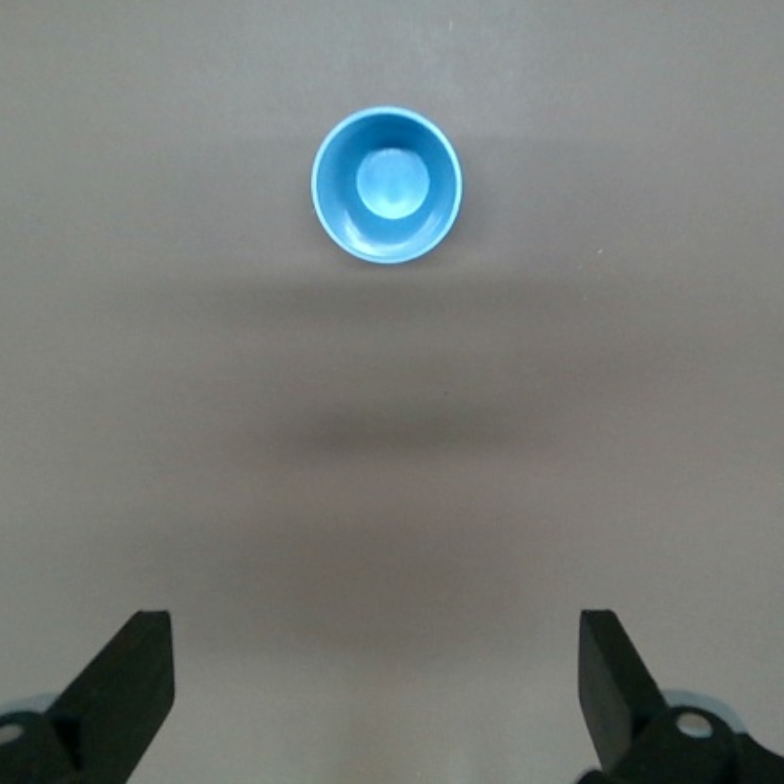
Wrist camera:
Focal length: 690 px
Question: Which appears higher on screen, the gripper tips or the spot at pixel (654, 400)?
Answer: The spot at pixel (654, 400)

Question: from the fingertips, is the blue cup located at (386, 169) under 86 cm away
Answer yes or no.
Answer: Yes

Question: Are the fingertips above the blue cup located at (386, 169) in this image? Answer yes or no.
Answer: No

